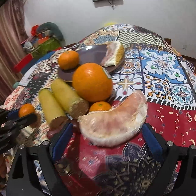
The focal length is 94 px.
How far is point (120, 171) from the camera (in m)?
0.084
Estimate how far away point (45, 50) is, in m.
1.118
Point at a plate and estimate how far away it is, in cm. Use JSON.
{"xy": [92, 54], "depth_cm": 27.9}
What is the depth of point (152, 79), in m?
0.173
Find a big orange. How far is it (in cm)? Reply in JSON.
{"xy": [92, 82], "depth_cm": 12.2}
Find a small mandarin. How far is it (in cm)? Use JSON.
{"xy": [99, 106], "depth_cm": 12.8}
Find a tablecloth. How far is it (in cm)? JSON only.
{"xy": [177, 124], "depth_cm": 12.0}
